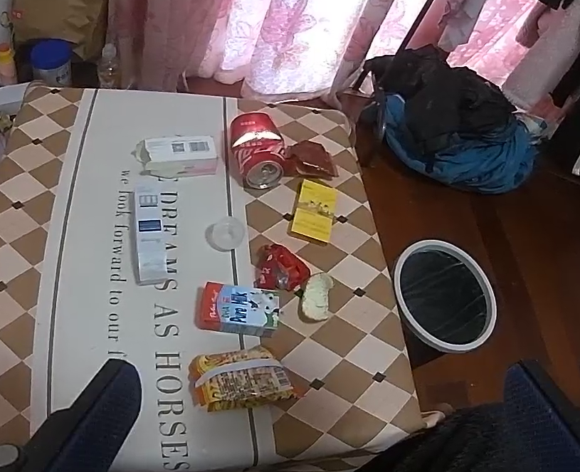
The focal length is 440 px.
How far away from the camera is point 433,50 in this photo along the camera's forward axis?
1299 millimetres

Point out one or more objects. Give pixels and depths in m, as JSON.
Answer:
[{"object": "red can", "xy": [256, 158], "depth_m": 0.586}]

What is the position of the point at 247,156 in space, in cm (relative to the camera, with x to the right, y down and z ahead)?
(-5.9, -10.8, 59.1)

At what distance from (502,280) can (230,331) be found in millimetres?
1054

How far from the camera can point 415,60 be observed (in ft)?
4.34

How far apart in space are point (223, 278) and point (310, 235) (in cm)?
13.7

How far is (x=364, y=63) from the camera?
1.36 m

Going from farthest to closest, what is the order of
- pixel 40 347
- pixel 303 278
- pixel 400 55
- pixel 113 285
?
pixel 400 55, pixel 303 278, pixel 113 285, pixel 40 347

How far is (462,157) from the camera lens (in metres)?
1.27

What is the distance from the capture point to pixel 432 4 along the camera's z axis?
1.17 m

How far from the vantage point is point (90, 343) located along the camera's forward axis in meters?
0.44

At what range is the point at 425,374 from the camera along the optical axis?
3.290 feet

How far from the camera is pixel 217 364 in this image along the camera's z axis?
439mm

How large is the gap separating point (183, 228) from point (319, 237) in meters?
0.18

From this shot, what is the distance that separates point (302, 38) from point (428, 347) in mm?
926

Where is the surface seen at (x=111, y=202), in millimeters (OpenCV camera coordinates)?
(-237, -44, 545)

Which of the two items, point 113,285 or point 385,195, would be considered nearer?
point 113,285

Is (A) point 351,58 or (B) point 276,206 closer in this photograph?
(B) point 276,206
